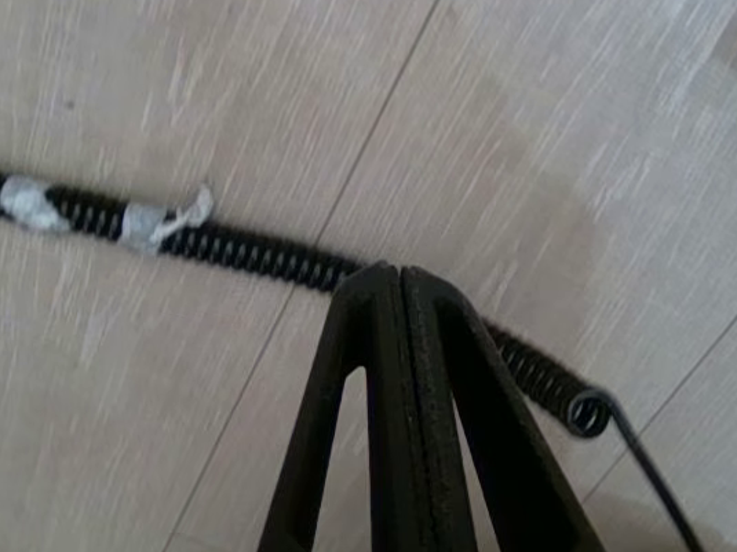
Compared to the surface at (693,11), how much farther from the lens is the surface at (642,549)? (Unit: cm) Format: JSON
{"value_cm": 13.1}
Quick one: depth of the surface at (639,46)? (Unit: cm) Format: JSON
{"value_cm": 39.4}
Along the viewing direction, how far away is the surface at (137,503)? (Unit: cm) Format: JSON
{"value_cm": 52.4}
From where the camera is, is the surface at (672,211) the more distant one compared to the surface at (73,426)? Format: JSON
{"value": false}
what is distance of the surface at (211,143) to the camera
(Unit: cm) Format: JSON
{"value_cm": 41.9}
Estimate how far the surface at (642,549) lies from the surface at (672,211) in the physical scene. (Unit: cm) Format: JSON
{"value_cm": 20.9}
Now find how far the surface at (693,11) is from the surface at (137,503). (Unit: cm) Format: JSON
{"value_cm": 39.4}
